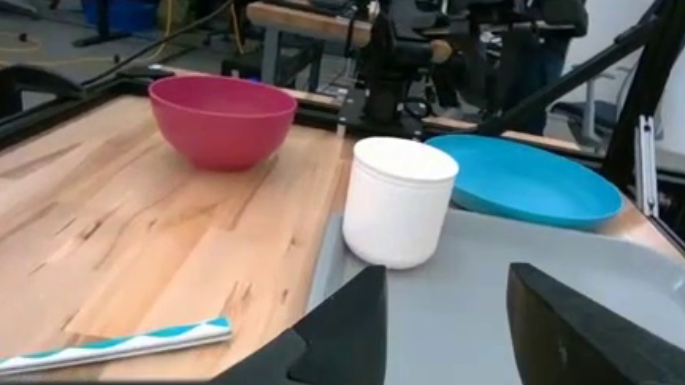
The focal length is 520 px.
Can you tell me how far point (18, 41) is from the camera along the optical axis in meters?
4.212

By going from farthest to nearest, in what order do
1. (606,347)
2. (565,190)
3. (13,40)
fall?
(13,40), (565,190), (606,347)

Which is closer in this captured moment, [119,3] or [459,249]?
[459,249]

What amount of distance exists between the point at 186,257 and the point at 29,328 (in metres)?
0.112

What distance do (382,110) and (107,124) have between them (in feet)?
1.127

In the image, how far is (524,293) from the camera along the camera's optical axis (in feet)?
0.297

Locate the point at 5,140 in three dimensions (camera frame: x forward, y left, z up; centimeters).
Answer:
(55.2, 33.2, 5.2)

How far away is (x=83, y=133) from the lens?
24.05 inches

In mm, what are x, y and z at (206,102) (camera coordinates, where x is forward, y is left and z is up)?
(622, 155, 105)

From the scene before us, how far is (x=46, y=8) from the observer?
4929 mm

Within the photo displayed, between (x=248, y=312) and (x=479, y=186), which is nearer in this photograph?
(x=248, y=312)

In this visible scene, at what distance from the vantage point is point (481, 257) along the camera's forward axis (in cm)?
46.8

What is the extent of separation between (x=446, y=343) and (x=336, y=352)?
0.307 metres

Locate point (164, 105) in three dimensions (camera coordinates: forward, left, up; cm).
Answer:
(51.1, 16.7, 8.2)

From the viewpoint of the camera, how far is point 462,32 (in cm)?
55.9

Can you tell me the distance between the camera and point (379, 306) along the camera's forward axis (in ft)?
0.283

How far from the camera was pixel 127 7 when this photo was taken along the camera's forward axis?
4.666 m

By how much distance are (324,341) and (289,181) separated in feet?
1.637

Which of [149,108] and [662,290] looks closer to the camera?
[662,290]

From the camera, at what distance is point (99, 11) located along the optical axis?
4.571 meters

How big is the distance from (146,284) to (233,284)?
58mm

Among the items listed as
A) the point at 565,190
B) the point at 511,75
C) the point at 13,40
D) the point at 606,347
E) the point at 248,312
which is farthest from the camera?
the point at 13,40

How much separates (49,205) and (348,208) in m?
0.252
